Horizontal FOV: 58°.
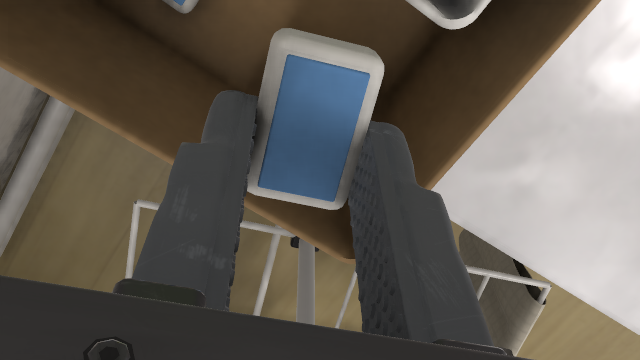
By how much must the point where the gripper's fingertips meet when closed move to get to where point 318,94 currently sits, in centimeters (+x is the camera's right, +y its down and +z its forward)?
(0.4, -1.0, -1.6)

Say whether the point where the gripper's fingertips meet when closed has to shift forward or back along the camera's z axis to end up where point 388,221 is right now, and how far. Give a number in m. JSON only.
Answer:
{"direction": "back", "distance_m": 0.040}

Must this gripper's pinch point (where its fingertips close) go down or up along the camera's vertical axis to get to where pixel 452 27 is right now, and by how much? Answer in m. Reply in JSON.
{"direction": "up", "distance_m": 0.033}

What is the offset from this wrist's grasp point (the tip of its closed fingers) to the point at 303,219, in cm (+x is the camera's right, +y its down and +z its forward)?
(-0.2, 2.5, 6.3)

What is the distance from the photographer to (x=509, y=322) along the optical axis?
77.1cm

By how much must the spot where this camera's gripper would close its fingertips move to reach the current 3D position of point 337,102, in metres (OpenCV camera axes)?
(0.008, -0.008, -0.015)

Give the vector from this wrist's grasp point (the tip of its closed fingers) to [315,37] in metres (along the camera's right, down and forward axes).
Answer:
(0.003, -0.024, -0.014)

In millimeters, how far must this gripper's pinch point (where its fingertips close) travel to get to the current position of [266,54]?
129

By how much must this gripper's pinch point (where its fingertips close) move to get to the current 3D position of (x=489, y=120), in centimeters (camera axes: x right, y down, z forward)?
(5.9, -0.9, 3.5)

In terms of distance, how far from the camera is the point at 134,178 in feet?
4.142

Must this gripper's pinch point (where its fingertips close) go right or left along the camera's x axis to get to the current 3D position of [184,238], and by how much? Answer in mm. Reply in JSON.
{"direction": "left", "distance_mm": 18}

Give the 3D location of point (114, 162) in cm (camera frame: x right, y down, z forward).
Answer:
(-44.1, -3.8, 124.4)

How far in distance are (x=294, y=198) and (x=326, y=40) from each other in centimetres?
4.0

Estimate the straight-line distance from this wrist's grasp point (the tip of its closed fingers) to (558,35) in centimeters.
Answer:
8.6

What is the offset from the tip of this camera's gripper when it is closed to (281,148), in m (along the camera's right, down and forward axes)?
(-0.005, 0.003, -0.011)

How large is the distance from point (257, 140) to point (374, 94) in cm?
3.0

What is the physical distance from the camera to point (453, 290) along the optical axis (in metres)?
0.099

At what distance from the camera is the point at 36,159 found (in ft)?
3.620

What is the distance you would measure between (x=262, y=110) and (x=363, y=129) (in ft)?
0.082

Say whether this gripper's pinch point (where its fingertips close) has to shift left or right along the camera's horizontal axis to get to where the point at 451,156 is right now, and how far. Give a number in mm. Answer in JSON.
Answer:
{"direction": "right", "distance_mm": 48}
